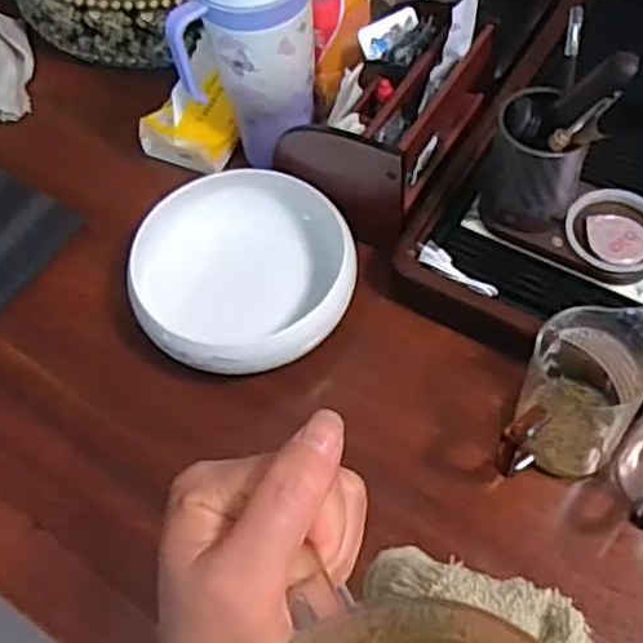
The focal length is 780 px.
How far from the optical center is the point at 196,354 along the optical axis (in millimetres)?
637

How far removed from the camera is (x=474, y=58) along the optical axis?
692 mm

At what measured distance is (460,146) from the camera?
747 millimetres

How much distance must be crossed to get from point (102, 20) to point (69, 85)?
0.335 ft

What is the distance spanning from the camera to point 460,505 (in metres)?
0.61

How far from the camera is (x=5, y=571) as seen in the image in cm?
61.8

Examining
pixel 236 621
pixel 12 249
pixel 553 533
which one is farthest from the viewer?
pixel 12 249

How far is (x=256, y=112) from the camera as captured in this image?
727 millimetres

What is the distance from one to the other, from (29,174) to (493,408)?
0.54m

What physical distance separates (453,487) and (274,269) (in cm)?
25.5

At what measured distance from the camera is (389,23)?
72.3cm

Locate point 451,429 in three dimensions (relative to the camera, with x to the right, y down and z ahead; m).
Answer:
(0.107, 0.088, 0.639)

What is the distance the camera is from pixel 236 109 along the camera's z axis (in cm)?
74.1

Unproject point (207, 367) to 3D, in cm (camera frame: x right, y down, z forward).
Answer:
(-9.3, 3.7, 64.5)

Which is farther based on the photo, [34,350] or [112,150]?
[112,150]

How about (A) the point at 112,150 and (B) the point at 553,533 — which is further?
(A) the point at 112,150

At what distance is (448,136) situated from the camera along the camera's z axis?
0.75 metres

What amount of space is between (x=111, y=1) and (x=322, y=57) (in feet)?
0.86

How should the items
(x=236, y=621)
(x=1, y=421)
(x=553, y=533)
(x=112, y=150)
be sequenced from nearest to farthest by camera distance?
1. (x=236, y=621)
2. (x=553, y=533)
3. (x=1, y=421)
4. (x=112, y=150)

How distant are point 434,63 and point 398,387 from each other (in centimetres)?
29.4

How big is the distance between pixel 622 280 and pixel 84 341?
1.613 feet

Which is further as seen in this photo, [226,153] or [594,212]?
[226,153]

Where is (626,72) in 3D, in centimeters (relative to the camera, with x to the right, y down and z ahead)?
(21.2, -17.3, 52.0)
